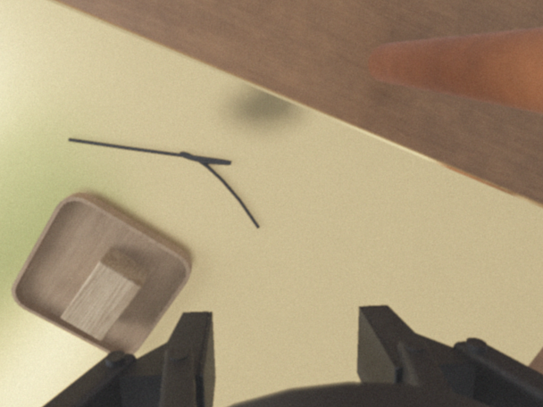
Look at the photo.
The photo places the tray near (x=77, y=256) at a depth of 0.375 m.
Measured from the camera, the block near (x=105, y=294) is 0.355 m away.
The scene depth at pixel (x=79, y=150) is 0.343 m.
